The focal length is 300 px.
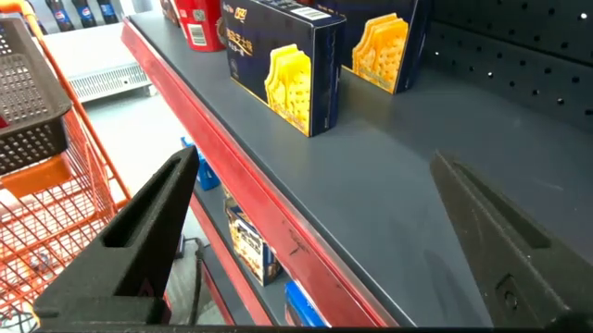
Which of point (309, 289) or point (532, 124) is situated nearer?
point (309, 289)

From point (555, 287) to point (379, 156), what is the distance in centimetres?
22.4

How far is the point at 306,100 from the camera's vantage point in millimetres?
287

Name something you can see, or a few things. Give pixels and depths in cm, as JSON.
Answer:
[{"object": "shelf", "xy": [389, 194], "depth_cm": 25.3}]

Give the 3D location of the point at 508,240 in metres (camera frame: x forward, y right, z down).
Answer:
(0.078, 0.054, 0.020)

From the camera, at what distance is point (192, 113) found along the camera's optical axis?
360 millimetres

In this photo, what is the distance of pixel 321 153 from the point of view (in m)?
0.292

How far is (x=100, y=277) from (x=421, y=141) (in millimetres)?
293

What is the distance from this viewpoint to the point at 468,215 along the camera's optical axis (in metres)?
0.096

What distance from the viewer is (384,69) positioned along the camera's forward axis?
36.1 centimetres

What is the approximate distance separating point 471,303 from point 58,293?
210 mm

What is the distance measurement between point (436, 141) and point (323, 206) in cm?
14.1

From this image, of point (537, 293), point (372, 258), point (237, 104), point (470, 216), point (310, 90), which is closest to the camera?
point (537, 293)

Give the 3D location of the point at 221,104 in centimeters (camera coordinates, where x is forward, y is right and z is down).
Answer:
(35.4, -9.0, -7.2)

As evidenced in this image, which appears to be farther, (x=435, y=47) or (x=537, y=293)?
(x=435, y=47)

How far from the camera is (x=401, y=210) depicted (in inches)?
9.49

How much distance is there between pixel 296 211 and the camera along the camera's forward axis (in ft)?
0.790

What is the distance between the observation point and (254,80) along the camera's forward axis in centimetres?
34.8
